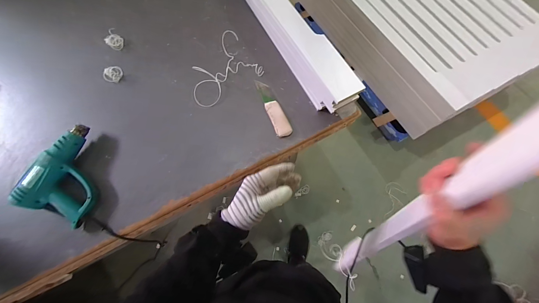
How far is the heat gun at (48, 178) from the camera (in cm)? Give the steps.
Edge pixels: (85, 125), (28, 208)
Physical size ≈ 25.4 cm
Size in pixels = sqrt((85 - 28)^2 + (208 - 125)^2) = 101 px
Focal length ≈ 240 px
Distance from the camera = focal length * physical size / size in pixels = 240 * 25.4 / 101 = 60.4 cm
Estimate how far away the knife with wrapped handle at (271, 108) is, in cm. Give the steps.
Edge pixels: (260, 81), (285, 137)
Physical size ≈ 18.0 cm
Size in pixels = sqrt((285 - 260)^2 + (137 - 81)^2) = 61 px
Distance from the camera = focal length * physical size / size in pixels = 240 * 18.0 / 61 = 70.8 cm
